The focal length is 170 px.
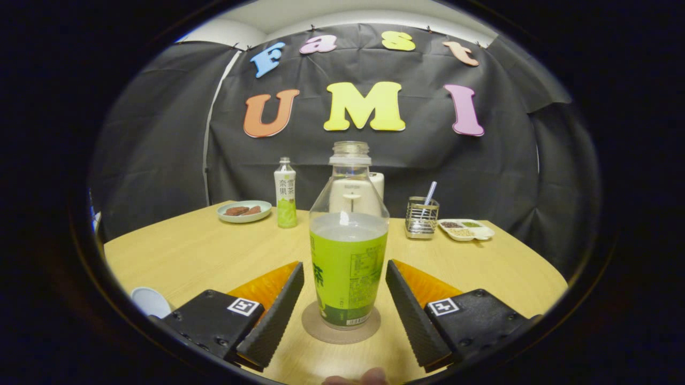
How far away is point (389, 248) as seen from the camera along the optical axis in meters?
0.364

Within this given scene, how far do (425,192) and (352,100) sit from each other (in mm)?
531

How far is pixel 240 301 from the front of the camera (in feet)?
0.206

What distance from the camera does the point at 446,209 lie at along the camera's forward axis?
2.004ft

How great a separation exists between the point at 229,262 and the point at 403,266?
0.303 metres

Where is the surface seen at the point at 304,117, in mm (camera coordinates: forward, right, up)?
(665, -189, 394)

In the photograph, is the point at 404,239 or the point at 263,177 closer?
the point at 404,239

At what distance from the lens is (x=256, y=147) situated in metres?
0.715

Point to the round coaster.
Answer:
(342, 336)

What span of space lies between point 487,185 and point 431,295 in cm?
71.8

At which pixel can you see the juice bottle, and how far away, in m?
[349, 252], 0.113 m

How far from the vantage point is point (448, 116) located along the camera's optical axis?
54.7 centimetres

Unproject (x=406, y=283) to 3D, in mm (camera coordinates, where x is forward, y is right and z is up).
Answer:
(102, 42, -72)

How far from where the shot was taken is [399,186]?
2.098ft

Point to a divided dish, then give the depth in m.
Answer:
(466, 229), 0.399 m

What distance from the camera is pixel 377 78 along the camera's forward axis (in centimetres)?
59.0

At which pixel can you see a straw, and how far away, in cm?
[431,192], 44.9 cm

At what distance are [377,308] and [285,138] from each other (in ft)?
2.480

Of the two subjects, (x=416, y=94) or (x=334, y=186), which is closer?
(x=334, y=186)

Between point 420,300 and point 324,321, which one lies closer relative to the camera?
point 420,300

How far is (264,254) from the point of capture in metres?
0.305
